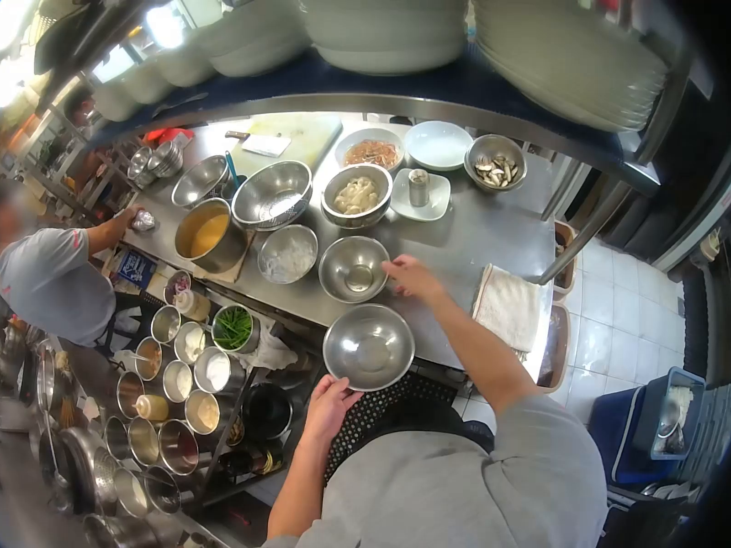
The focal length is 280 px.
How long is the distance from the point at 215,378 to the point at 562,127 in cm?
101.0

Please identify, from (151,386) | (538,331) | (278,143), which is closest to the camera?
(538,331)

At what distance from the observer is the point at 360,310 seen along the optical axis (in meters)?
0.530

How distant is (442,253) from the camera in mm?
668

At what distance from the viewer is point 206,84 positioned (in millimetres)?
417

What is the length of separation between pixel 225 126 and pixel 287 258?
90.6 cm

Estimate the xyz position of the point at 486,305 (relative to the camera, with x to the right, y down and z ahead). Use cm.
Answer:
(26.9, 6.9, 57.6)

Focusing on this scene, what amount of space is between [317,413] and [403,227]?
507mm

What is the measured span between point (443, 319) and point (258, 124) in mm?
1048

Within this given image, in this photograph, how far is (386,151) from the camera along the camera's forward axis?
2.595ft

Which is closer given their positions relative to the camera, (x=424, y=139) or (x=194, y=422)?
(x=194, y=422)

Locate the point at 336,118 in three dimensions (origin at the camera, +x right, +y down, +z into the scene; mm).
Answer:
(-90, -566, 905)

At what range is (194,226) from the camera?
2.302 feet

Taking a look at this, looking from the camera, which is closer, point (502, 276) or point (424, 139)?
point (502, 276)

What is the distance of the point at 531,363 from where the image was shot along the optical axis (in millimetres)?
524

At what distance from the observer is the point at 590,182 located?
1141mm

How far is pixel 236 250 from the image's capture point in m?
0.720

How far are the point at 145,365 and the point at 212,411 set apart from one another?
0.350m

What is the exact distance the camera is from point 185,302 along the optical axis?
593mm

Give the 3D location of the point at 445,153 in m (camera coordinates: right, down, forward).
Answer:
(0.239, -0.344, 0.731)

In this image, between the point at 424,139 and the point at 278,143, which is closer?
the point at 424,139

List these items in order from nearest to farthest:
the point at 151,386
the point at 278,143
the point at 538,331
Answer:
1. the point at 538,331
2. the point at 151,386
3. the point at 278,143

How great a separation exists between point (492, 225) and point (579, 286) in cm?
126.4
